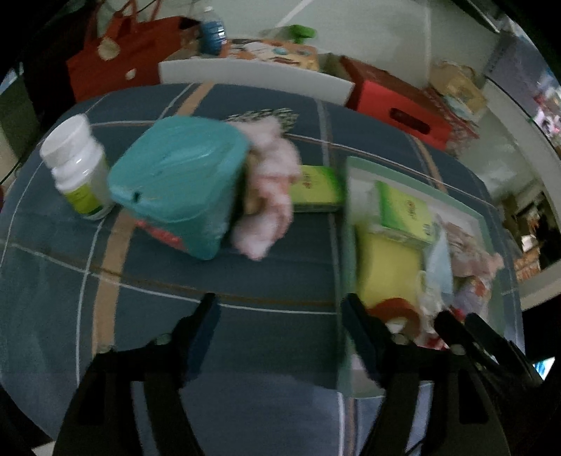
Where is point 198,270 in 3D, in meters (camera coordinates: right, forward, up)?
(-0.066, 0.168, -0.024)

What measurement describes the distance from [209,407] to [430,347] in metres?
0.212

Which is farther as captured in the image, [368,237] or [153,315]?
[368,237]

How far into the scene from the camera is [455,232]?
8.55 inches

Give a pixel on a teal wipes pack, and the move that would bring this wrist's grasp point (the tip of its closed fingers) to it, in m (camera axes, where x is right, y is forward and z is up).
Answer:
[182,182], offset (-0.052, -0.025, 0.066)

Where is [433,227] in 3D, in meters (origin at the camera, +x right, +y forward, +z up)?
(0.147, 0.168, 0.014)

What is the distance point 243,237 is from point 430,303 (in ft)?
0.561

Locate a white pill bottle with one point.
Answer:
[77,168]

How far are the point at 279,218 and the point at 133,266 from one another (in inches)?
5.28

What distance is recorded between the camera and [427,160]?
1.092 ft

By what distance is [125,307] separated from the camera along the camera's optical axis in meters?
0.140

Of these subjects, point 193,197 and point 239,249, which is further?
point 239,249

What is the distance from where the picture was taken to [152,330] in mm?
139

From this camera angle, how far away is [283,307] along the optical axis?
168 millimetres

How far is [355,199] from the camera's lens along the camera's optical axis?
227mm

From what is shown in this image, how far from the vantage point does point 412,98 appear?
0.409 metres

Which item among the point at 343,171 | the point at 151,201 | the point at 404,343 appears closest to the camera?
the point at 404,343

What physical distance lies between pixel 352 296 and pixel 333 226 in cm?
11.4

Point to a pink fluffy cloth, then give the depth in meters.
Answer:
(270, 189), 0.144 meters

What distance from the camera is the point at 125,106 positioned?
244 millimetres
